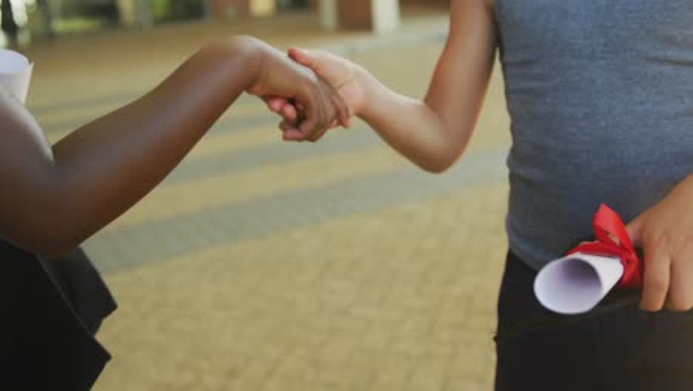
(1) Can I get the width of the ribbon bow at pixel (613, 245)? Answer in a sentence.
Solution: The physical width of the ribbon bow at pixel (613, 245) comes out to 5.6 centimetres.
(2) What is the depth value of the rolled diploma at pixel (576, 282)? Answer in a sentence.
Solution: In camera coordinates, the rolled diploma at pixel (576, 282) has a depth of 107.4 centimetres.
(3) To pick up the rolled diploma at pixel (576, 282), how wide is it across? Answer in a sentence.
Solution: A gripper closing on the rolled diploma at pixel (576, 282) needs an opening of about 5.1 centimetres.
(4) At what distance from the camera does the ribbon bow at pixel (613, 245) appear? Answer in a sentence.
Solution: The estimated depth of the ribbon bow at pixel (613, 245) from the camera is 109.1 centimetres.
